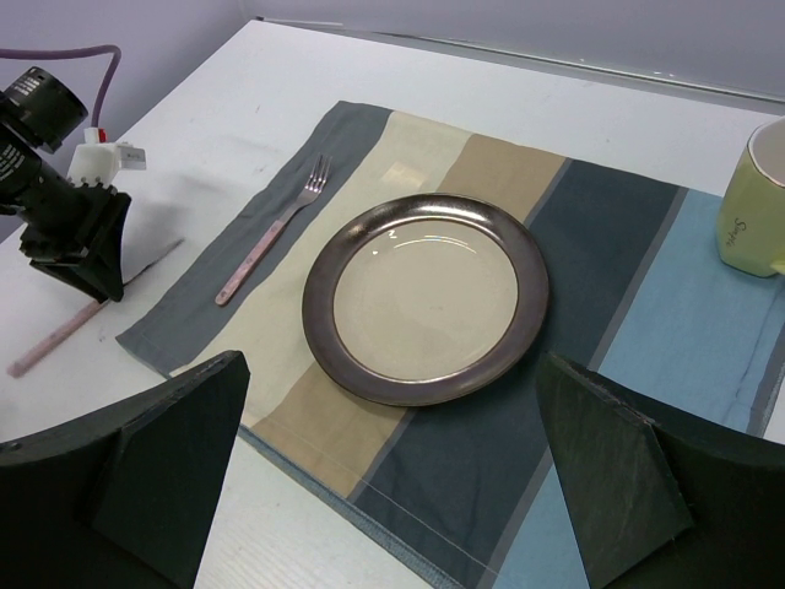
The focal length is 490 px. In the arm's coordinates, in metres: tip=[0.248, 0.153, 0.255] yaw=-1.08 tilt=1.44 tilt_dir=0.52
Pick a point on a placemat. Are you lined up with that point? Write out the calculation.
Placemat: pixel (450, 484)
Going straight down, the gripper lands at: (463, 506)
Offset right in the picture ≈ -0.009 m
Offset up in the picture ≈ 0.017 m
Picture right, in the arm's axes = (cos(yaw), sin(yaw)) = (cos(-1.08), sin(-1.08)) = (0.471, -0.882)
Picture up, in the arm's axes = (-sin(yaw), cos(yaw)) = (0.882, 0.471)
Move = offset right × picture right + offset up × picture up = -0.009 × (0.471, -0.882) + 0.017 × (0.882, 0.471) = (0.011, 0.016) m
New position = tip + move = (0.248, 0.153) + (0.011, 0.016) = (0.259, 0.169) m
Distance to move = √(0.011² + 0.016²) = 0.019 m
Lined up (within 0.02 m)? 0.019 < 0.02, so yes
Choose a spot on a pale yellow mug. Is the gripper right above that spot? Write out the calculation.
Pale yellow mug: pixel (751, 221)
Going straight down, the gripper lands at: (463, 506)
Offset right in the picture ≈ 0.235 m
Offset up in the picture ≈ 0.179 m
Picture right, in the arm's axes = (cos(yaw), sin(yaw)) = (cos(-1.08), sin(-1.08)) = (0.471, -0.882)
Picture up, in the arm's axes = (-sin(yaw), cos(yaw)) = (0.882, 0.471)
Move = offset right × picture right + offset up × picture up = 0.235 × (0.471, -0.882) + 0.179 × (0.882, 0.471) = (0.269, -0.123) m
New position = tip + move = (0.248, 0.153) + (0.269, -0.123) = (0.517, 0.030) m
Distance to move = √(0.269² + (-0.123)²) = 0.296 m
Lined up (within 0.02 m)? 0.296 ≥ 0.02, so no
